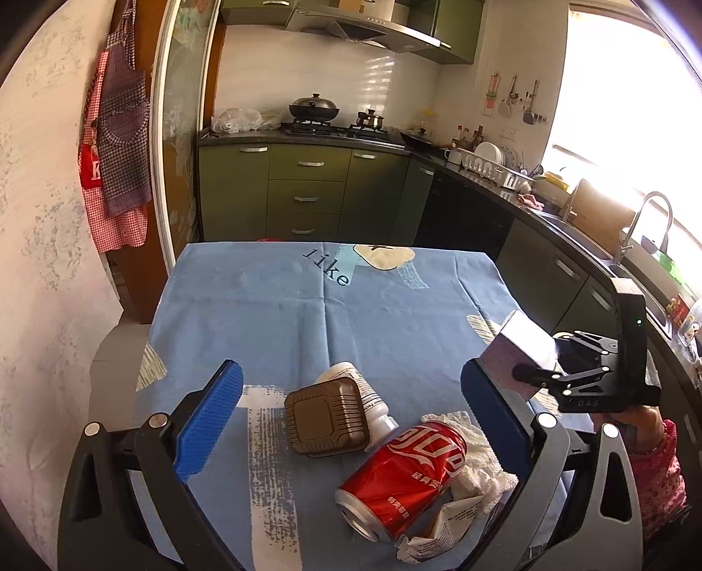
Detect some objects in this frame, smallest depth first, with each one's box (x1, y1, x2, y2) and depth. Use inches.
- red soda can: [335, 421, 467, 542]; 5.6 in
- crumpled white tissue: [421, 411, 518, 515]; 7.5 in
- brown plastic container: [285, 377, 370, 457]; 7.7 in
- white plastic bottle: [315, 362, 399, 451]; 8.4 in
- silver faucet: [560, 183, 580, 223]; 39.6 in
- white dish rack: [462, 151, 534, 191]; 46.2 in

